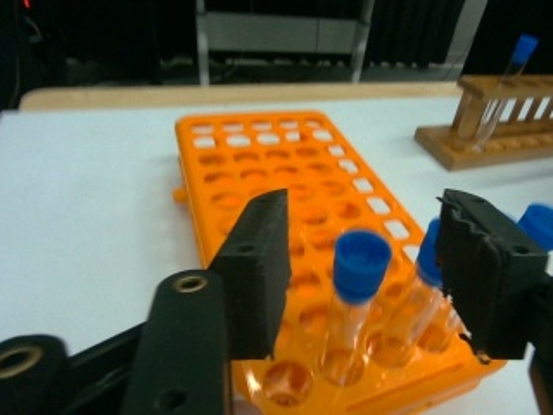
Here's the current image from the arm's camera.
length estimate for the blue cap seen at (362, 246) (metres):
0.022
object width the blue cap seen at (362, 246) (metres):
0.015
nearer item, the orange plastic rack seen at (249, 153) vs the blue cap seen at (362, 246):
blue cap
measured depth of the wooden test tube rack seen at (533, 135) (metres):
0.449
true distance the blue cap seen at (362, 246) to the orange plastic rack seen at (249, 153) (metres):
0.174
